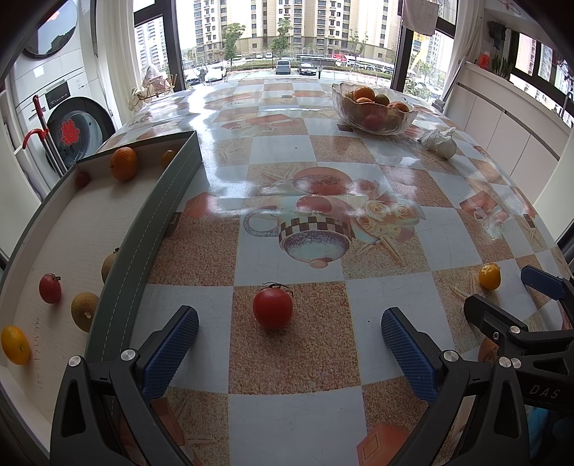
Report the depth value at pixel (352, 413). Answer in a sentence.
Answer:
Along the camera's viewing axis, pixel (352, 413) is 3.2 in out.
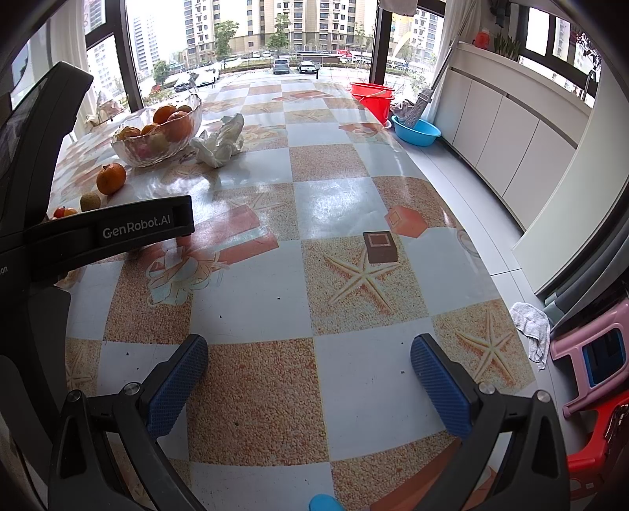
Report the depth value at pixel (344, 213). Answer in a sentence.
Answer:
Along the camera's viewing axis, pixel (344, 213) is 6.5 in out.
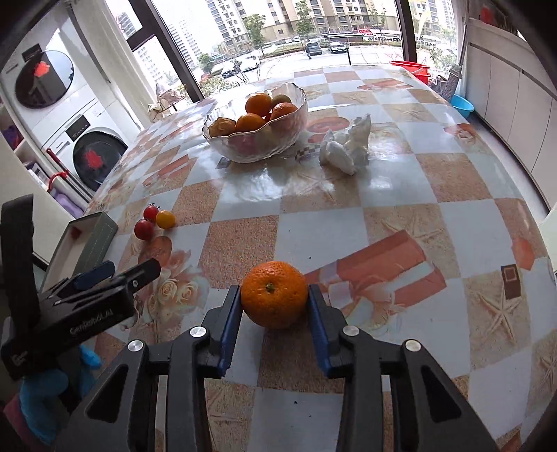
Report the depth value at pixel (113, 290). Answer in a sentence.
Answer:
Along the camera's viewing axis, pixel (113, 290) is 4.3 in out.
